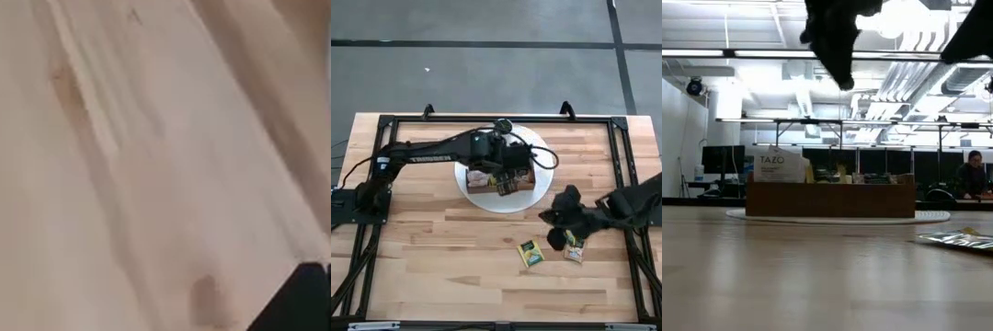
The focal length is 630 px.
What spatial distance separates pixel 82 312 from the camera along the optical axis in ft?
1.050

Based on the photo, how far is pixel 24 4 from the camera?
46.9cm

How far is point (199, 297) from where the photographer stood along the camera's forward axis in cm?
30.2

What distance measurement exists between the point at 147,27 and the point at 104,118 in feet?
0.238

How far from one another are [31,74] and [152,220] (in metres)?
0.150

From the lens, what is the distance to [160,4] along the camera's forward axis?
42.3 centimetres

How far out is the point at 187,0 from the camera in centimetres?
41.7

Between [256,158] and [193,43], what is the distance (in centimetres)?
10.0

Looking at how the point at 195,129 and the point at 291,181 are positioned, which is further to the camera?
the point at 195,129

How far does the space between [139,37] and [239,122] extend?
0.103 metres

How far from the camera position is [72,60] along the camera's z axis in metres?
0.421

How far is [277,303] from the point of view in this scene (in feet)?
0.279

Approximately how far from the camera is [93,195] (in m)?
0.357

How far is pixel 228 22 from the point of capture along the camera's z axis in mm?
394

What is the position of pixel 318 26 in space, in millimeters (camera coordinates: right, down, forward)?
(92, -84, 367)

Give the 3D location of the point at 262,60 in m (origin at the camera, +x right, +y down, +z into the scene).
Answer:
(0.059, -0.062, 0.368)

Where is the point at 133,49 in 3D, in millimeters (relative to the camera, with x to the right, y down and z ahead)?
(-18, -74, 408)

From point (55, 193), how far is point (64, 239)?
0.032 m

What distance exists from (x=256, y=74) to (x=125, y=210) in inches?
4.31
